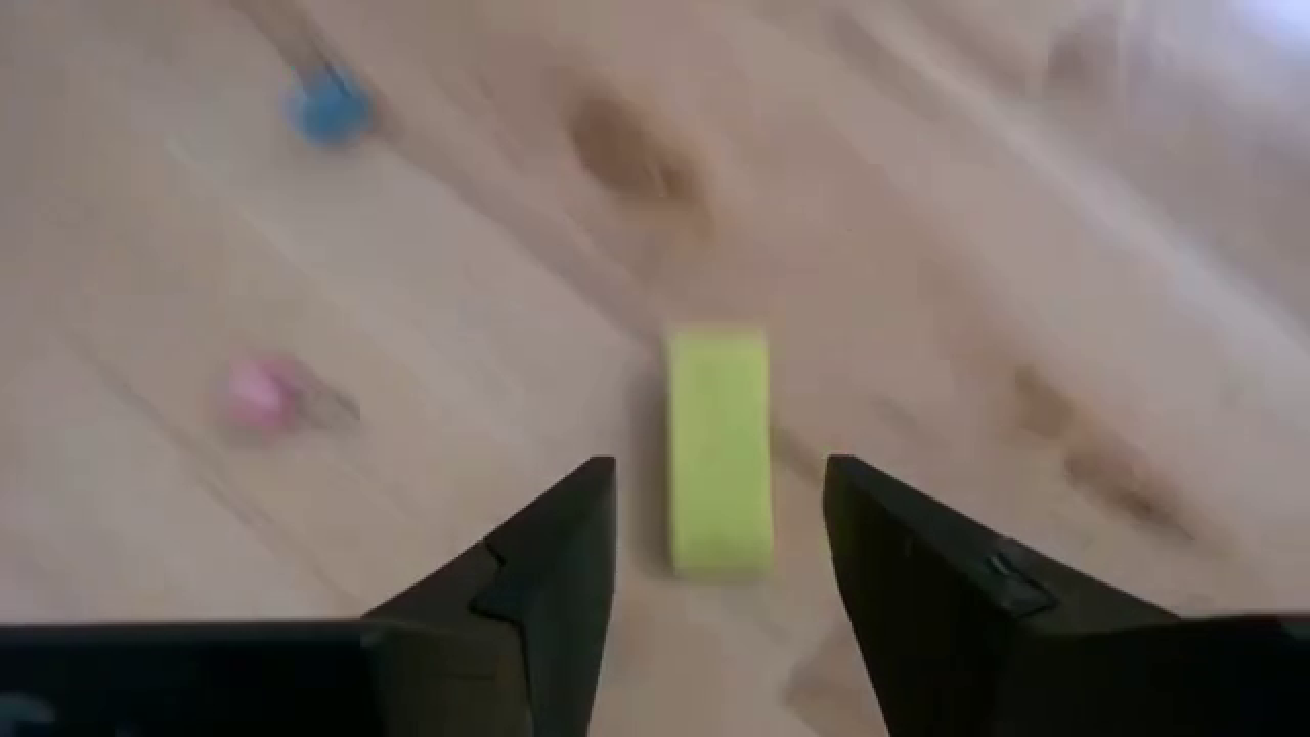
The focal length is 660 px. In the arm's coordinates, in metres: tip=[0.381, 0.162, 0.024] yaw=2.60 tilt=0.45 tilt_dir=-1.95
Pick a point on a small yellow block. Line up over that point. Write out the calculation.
Small yellow block: pixel (719, 451)
Going straight down, the gripper lands at: (728, 473)
Error right in the picture ≈ -0.002 m
Error up in the picture ≈ 0.005 m
Picture right, in the arm's axes = (cos(yaw), sin(yaw)) = (cos(2.60), sin(2.60)) = (-0.857, 0.516)
Picture up, in the arm's axes = (-sin(yaw), cos(yaw)) = (-0.516, -0.857)
Move = error right * picture right + error up * picture up = -0.002 * (-0.857, 0.516) + 0.005 * (-0.516, -0.857) = (-0.001, -0.005) m
New position = tip + move = (0.381, 0.162) + (-0.001, -0.005) = (0.380, 0.157) m
Length of the move = sqrt((-0.001)^2 + (-0.005)^2) = 0.005 m
Lined up already (within 0.02 m)? 0.005 < 0.02, so yes
